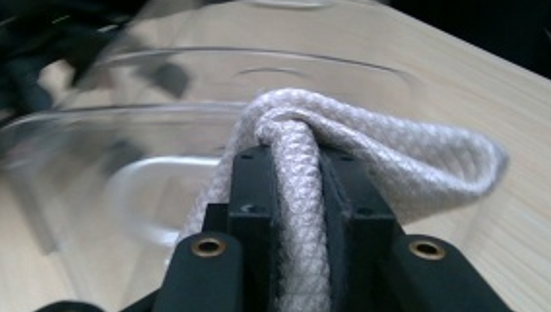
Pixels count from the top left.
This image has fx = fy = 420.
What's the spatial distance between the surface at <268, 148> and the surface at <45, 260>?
205 millimeters.
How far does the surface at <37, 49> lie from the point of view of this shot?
225 millimeters.
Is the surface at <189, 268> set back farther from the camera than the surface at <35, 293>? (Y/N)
N.
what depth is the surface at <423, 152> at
111 millimeters.
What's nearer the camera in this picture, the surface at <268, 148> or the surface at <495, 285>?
The surface at <268, 148>.
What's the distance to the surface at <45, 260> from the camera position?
244 millimeters.
